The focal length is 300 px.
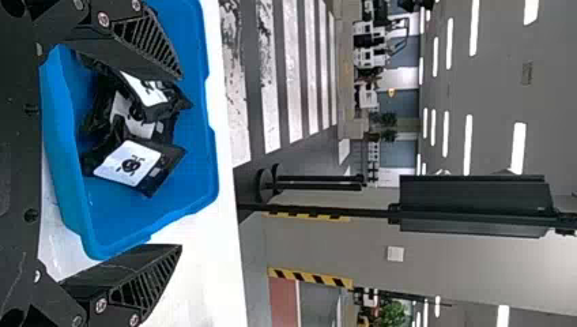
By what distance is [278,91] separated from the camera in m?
3.081

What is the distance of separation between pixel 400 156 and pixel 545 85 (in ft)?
28.644

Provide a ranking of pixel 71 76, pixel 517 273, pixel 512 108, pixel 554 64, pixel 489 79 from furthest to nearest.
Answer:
pixel 489 79
pixel 512 108
pixel 554 64
pixel 517 273
pixel 71 76

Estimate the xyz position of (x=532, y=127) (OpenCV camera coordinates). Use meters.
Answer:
(2.803, -0.402, 3.351)

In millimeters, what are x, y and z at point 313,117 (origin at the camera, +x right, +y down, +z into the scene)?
(378, -680, 4507)

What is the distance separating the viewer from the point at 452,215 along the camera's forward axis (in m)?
1.540

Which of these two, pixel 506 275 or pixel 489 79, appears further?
pixel 489 79

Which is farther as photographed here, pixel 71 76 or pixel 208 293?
pixel 208 293

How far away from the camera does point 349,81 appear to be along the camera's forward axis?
7.137 meters

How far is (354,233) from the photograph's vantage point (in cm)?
250.9

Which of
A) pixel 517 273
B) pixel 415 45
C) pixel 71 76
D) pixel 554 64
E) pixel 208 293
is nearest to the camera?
pixel 71 76

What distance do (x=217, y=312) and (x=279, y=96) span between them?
8.911 ft

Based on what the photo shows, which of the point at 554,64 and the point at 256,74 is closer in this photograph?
the point at 256,74

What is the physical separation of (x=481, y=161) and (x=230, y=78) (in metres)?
4.677

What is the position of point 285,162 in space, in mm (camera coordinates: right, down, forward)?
(-43, 5, 3341)

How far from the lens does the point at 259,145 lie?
266.6 cm

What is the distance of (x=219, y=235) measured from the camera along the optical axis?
64.3 cm

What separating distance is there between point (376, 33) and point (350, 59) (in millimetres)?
2699

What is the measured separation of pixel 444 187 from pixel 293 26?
2726 mm

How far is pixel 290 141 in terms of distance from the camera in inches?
137.72

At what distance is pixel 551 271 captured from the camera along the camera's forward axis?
2.081m

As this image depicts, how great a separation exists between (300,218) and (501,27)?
428.7 cm

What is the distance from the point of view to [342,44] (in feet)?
22.315
